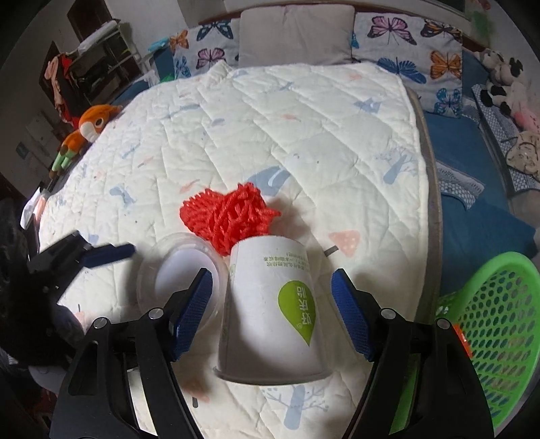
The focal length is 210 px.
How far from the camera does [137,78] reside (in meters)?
1.258

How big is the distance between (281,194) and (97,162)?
47.7cm

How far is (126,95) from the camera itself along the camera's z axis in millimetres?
1116

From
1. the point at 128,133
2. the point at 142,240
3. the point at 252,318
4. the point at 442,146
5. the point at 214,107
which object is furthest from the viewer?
the point at 442,146

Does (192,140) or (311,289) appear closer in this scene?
(311,289)

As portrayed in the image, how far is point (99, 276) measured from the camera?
0.198 m

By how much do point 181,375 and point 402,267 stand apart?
0.211 m

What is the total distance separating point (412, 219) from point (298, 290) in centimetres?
13.5

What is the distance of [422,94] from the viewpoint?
61.2cm

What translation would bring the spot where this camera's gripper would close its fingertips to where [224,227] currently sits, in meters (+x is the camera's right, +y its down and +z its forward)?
(-0.033, -0.030, 0.011)

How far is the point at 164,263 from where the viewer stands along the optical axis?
0.188 metres

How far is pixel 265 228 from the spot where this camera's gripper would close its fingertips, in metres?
0.031

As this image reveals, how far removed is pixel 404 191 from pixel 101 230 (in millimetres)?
398

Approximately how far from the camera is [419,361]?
5.1cm

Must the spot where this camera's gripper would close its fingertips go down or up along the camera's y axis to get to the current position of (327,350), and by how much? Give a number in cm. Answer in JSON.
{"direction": "down", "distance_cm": 6.1}

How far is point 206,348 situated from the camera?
14.2 centimetres

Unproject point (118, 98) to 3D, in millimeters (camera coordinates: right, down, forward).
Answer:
(-1252, -976, 1140)

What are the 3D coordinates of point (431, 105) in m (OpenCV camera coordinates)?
(0.723, -0.508, 0.626)

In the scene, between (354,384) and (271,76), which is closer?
(354,384)

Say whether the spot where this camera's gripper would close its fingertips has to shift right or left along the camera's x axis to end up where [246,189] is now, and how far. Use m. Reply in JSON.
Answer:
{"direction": "left", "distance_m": 0.019}

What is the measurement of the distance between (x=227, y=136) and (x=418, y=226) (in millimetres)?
252

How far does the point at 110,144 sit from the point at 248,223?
50.2 cm

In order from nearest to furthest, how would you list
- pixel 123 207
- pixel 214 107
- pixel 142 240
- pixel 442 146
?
1. pixel 142 240
2. pixel 123 207
3. pixel 214 107
4. pixel 442 146

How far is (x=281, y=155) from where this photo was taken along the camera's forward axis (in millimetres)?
225

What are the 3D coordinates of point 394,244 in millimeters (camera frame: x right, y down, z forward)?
(104, 23, 154)

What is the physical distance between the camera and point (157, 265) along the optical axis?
7.44 inches

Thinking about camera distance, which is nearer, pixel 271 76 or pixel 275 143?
pixel 275 143
